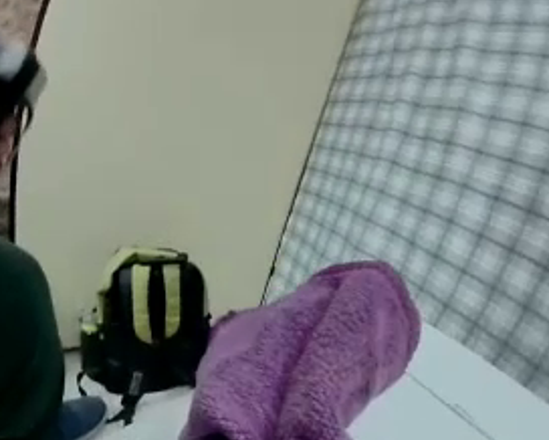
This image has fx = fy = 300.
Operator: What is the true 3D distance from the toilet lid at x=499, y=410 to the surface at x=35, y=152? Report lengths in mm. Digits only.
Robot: 1043
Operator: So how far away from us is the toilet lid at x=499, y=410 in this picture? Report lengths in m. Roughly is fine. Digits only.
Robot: 0.30
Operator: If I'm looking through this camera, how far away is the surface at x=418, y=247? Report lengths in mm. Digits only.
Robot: 674
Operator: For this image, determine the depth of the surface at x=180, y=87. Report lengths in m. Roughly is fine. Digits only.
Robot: 0.81
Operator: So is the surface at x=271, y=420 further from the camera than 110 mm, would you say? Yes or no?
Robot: no
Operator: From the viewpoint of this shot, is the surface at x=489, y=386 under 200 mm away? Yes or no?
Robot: no
